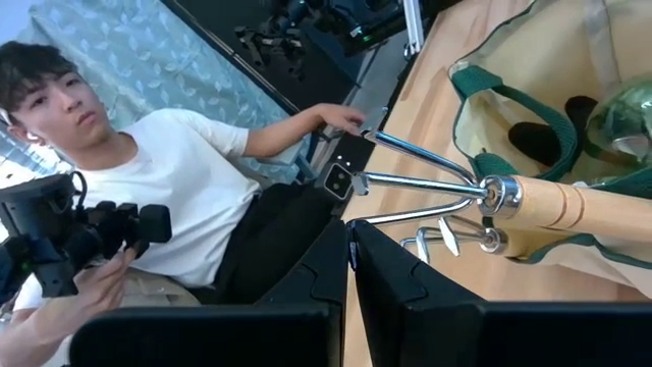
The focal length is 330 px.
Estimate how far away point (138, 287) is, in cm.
86.1
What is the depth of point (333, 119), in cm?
87.1
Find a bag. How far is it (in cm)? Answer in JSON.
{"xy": [564, 52], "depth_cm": 24.9}
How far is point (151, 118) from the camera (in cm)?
93.2
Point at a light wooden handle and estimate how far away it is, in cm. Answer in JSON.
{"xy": [562, 207], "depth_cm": 12.0}
